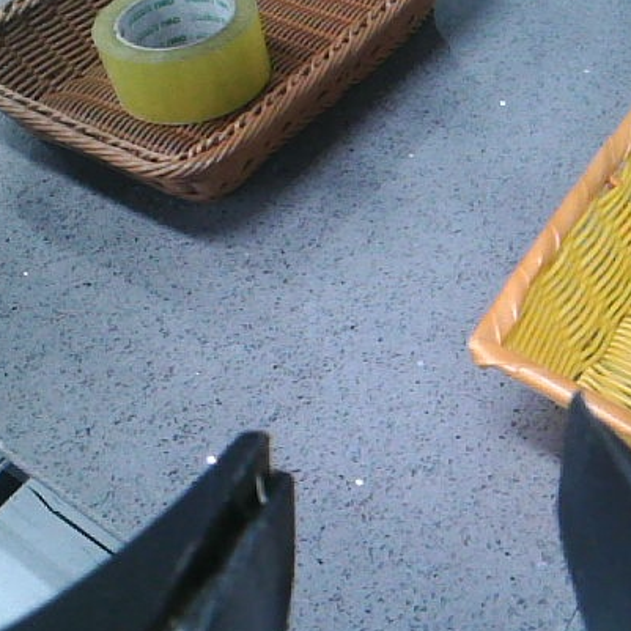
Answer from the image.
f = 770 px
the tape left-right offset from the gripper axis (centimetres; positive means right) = -15
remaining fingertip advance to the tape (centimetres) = 42
